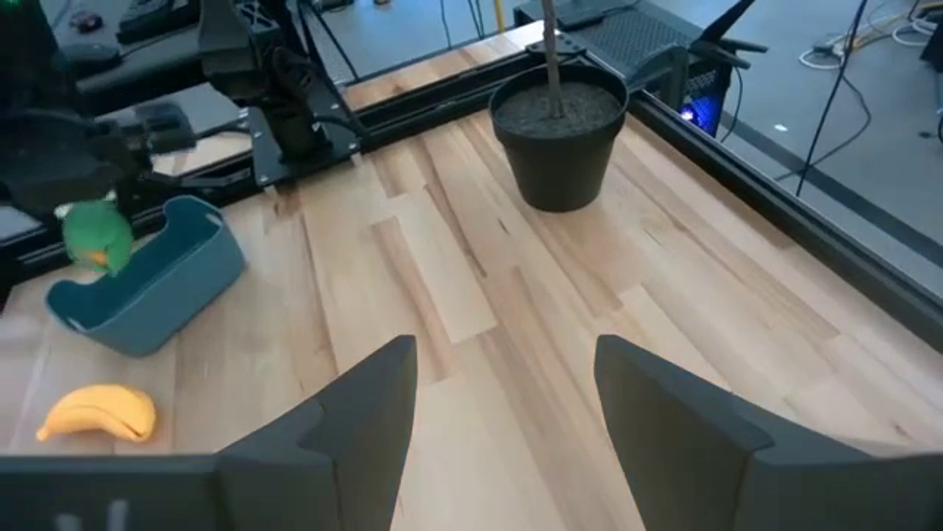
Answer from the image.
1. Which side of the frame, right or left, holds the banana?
Left.
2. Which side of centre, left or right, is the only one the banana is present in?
Left.
